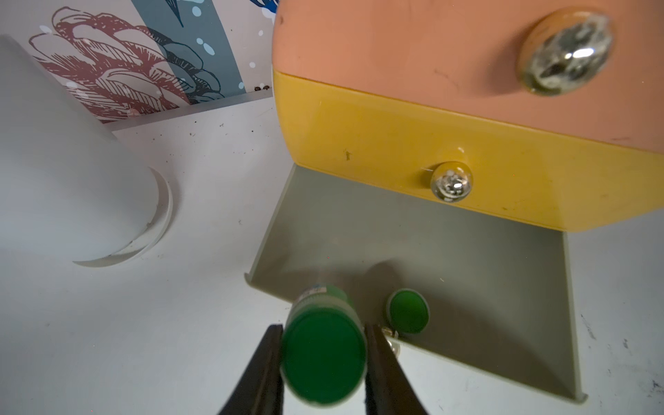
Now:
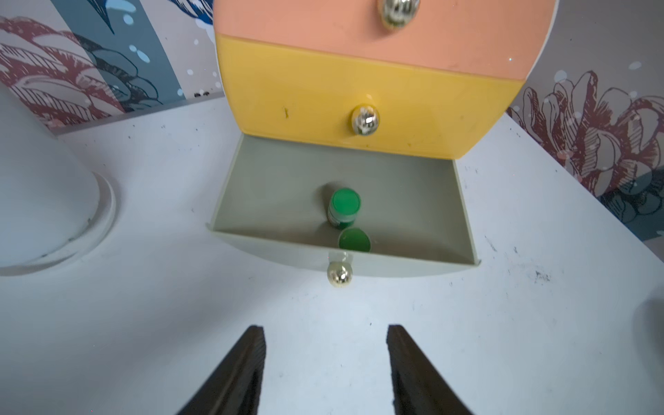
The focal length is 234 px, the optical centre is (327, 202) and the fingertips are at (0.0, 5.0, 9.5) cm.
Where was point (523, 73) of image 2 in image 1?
out of view
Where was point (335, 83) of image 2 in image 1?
[419, 136]
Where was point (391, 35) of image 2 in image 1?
[522, 91]
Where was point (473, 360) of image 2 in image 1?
out of view
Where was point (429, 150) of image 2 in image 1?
[532, 218]
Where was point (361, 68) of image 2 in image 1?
[461, 125]
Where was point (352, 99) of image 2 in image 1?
[437, 152]
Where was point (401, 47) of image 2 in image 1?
[537, 109]
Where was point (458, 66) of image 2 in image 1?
[629, 139]
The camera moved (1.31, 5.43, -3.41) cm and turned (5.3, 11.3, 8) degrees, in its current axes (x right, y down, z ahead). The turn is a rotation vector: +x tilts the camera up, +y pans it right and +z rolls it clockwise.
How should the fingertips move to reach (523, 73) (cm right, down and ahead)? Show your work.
In image 1: out of view, so can't triangulate
Depth ≈ 15.9 cm
Right of the camera ≈ 13.4 cm
Down from the camera ≈ -8.3 cm
From the fingertips = (right, down, depth) − fingertips = (13.4, -8.3, 15.9) − (0.0, 5.0, 9.5) = (13.4, -13.3, 6.4) cm
Would the fingertips close on that exact spot? no
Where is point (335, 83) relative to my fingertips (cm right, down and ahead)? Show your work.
In image 1: (419, 136)
Lens distortion: small
Without the rotation = (419, 136) rotated by (-5.3, -11.3, -8) degrees = (360, 153)
Shift in y = 153 − 83 = 70 px
Pixels from centre = 153 − 202 = -49 px
Depth = (focal length × move down − pixels from centre × move ahead) / shift = (234 × 5.43 − (-49) × (-3.41)) / 70 = (1270.62 − 167.09) / 70 = 1103.53 / 70 = 15.8 cm
Right of the camera ≈ 0.6 cm
Down from the camera ≈ -7.5 cm
From the fingertips = (right, down, depth) − fingertips = (0.6, -7.5, 15.8) − (0.0, 5.0, 9.5) = (0.6, -12.5, 6.3) cm
Would the fingertips close on that exact spot? no
